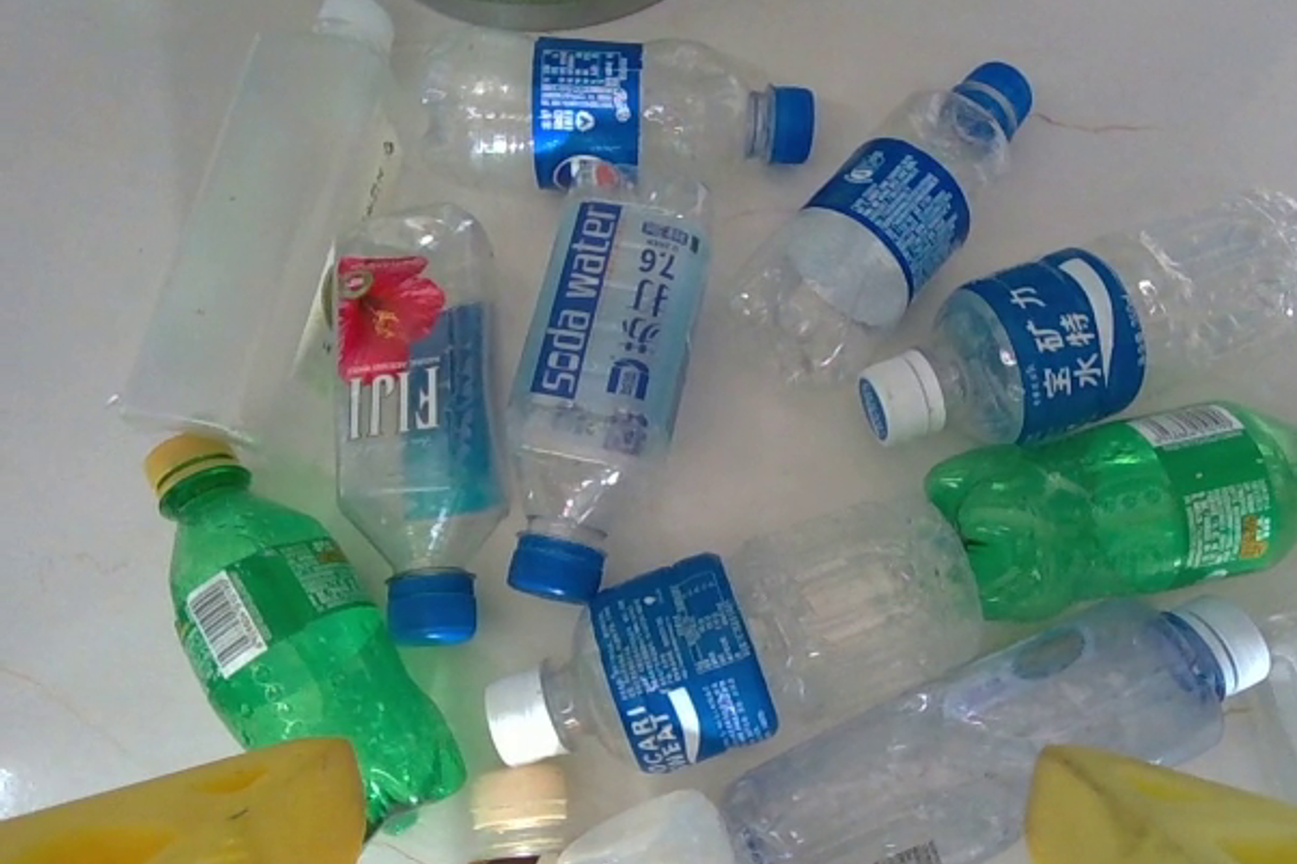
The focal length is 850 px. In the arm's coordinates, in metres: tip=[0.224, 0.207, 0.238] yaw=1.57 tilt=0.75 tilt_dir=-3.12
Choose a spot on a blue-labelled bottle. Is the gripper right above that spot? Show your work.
Blue-labelled bottle: at (712, 656)
Where the gripper would land: (709, 749)
Gap right in the image ≈ 0.001 m
Gap up in the image ≈ 0.027 m
Image right, in the arm's axes = (cos(yaw), sin(yaw)) = (cos(1.57), sin(1.57)) = (0.001, 1.000)
Image up, in the arm's axes = (-sin(yaw), cos(yaw)) = (-1.000, 0.001)
Move = gap right × image right + gap up × image up = 0.001 × (0.001, 1.000) + 0.027 × (-1.000, 0.001) = (-0.027, 0.001) m
New position = tip + move = (0.224, 0.207) + (-0.027, 0.001) = (0.197, 0.208) m
Distance to move = √((-0.027)² + 0.001²) = 0.027 m
Lined up (within 0.02 m)? 0.027 ≥ 0.02, so no
